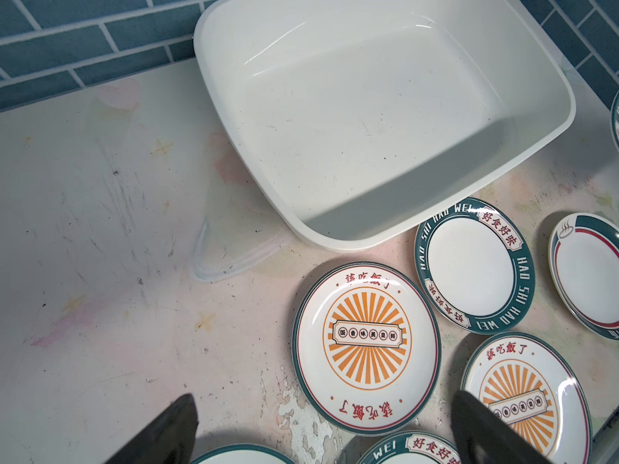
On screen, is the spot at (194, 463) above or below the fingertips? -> Below
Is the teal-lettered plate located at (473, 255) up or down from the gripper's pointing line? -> Down
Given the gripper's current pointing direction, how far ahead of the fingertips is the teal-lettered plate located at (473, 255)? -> Roughly 26.6 centimetres
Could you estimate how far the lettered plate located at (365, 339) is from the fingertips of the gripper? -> Roughly 23.1 centimetres
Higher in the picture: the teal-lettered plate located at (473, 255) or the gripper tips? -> The teal-lettered plate located at (473, 255)
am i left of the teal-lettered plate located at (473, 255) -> Yes
